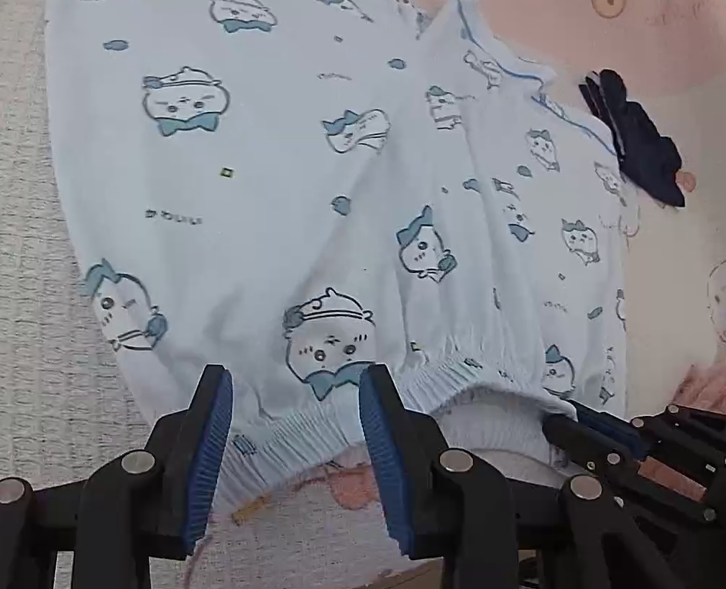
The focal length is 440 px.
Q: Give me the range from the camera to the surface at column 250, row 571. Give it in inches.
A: I'd say 5.2 in.
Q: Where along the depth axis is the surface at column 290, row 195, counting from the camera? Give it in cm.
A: That's 17.8 cm.
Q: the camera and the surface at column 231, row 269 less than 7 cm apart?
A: no
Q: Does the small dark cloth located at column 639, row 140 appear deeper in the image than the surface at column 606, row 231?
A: yes
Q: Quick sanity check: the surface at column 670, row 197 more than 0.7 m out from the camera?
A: no
